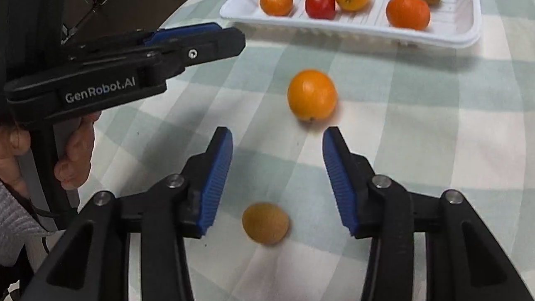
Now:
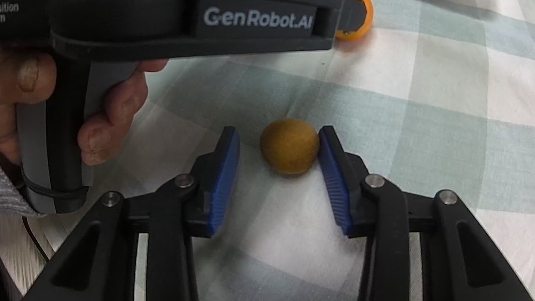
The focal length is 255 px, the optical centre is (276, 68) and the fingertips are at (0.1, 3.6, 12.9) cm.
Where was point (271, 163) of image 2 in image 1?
[252, 236]
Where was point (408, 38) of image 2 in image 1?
[376, 110]
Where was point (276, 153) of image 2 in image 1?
[256, 228]
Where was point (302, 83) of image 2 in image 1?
[279, 163]
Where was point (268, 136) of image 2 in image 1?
[249, 217]
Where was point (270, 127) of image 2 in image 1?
[250, 208]
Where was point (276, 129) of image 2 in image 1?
[255, 211]
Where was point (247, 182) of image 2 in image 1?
[237, 245]
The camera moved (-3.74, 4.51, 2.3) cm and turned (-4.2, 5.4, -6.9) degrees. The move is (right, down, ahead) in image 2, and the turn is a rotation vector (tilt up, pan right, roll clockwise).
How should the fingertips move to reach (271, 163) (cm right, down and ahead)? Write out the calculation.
Match in image 1: (252, 236)
Lens distortion: too large to triangulate
Depth by eye: about 11.1 cm
Right of the camera: about -0.2 cm
Down from the camera: about 4.4 cm
Offset = (right, down, depth) - fingertips = (-0.2, 4.4, 11.1) - (0.1, 3.6, 12.9) = (-0.3, 0.8, -1.8) cm
Is that point where the fingertips would close? yes
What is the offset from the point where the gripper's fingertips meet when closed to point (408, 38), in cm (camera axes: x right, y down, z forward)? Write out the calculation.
Match in image 1: (376, 110)
Lens distortion: too large to triangulate
Depth by eye: about 15.6 cm
Right of the camera: about 9.0 cm
Down from the camera: about -2.0 cm
Offset = (right, down, depth) - fingertips = (9.0, -2.0, 15.6) - (0.1, 3.6, 12.9) = (8.9, -5.6, 2.7) cm
Is that point where the fingertips would close? no
